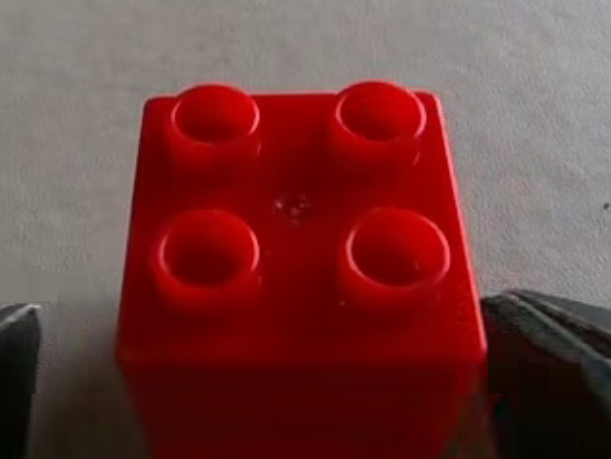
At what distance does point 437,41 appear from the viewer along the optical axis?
0.138 meters

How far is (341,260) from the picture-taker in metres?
0.073

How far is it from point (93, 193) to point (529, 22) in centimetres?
8.3

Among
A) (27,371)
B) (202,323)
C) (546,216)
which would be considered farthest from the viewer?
(546,216)

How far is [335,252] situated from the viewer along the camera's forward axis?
0.078m

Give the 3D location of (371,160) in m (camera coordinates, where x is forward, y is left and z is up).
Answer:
(0.083, -0.007, 0.007)

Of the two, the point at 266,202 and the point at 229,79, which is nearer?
the point at 266,202

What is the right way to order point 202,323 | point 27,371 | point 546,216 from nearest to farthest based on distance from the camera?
1. point 202,323
2. point 27,371
3. point 546,216

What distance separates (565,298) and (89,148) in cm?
7.5

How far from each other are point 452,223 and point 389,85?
1.7 cm

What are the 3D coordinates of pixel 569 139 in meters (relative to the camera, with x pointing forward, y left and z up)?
(0.125, -0.041, 0.014)

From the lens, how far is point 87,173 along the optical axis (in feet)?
0.387

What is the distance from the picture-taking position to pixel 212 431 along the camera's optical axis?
0.263 ft

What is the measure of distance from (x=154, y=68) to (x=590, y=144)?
72mm

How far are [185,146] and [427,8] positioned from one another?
77 millimetres

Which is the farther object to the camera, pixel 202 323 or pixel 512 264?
pixel 512 264

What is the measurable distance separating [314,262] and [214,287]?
11 mm

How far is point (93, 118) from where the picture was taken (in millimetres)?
125

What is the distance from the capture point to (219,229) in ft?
0.249

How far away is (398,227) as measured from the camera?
0.251 ft

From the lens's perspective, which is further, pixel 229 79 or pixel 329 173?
pixel 229 79

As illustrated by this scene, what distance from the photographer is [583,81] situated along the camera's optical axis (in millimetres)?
133

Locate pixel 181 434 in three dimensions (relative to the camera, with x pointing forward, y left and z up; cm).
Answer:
(8.0, 1.3, -2.2)
